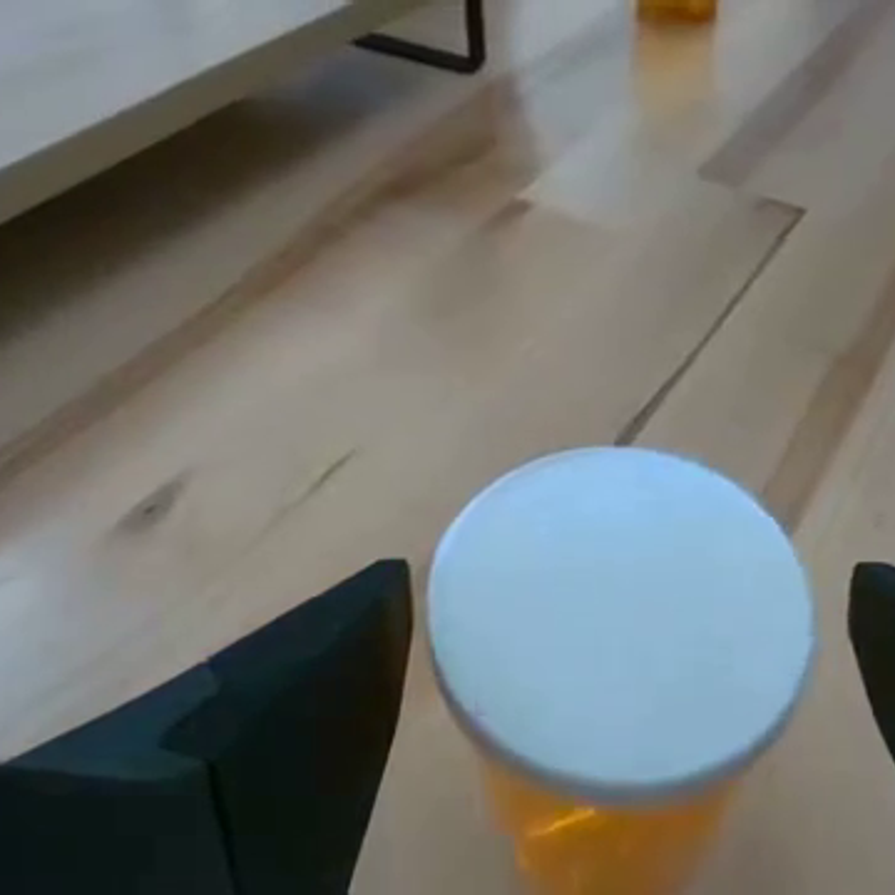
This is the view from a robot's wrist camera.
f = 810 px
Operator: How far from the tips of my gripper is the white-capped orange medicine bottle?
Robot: 0.024 meters.
